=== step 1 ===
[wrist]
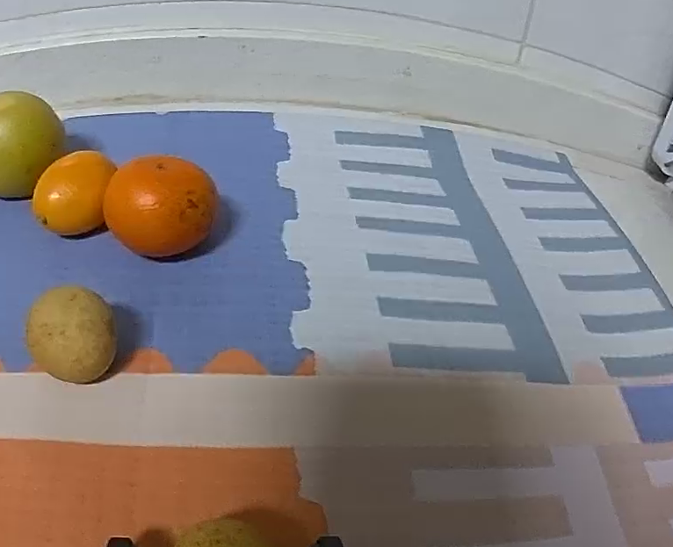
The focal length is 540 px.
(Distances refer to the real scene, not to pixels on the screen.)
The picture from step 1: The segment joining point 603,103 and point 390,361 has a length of 0.288 metres.
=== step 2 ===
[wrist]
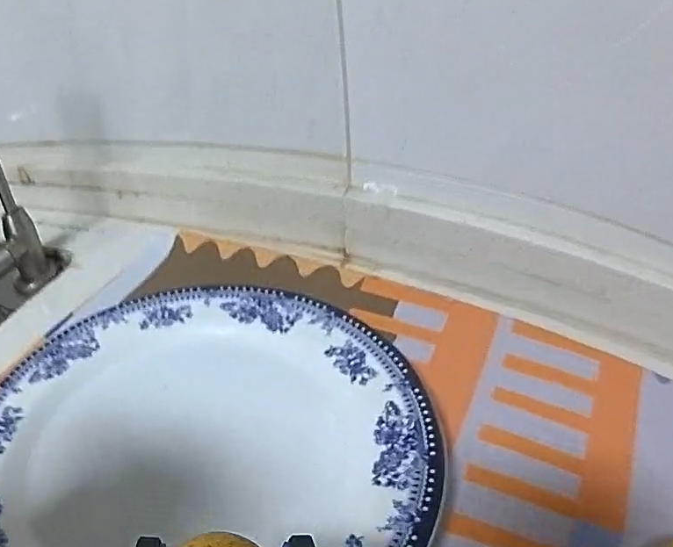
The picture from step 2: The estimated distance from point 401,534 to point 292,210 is 0.224 metres.
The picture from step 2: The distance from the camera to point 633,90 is 0.237 metres.
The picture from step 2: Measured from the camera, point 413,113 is 0.299 metres away.
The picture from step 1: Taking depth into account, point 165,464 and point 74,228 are 0.106 metres apart.
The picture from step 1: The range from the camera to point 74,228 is 0.189 metres.
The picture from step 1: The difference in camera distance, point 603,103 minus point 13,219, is 0.137 metres.
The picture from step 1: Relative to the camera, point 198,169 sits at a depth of 0.187 metres.
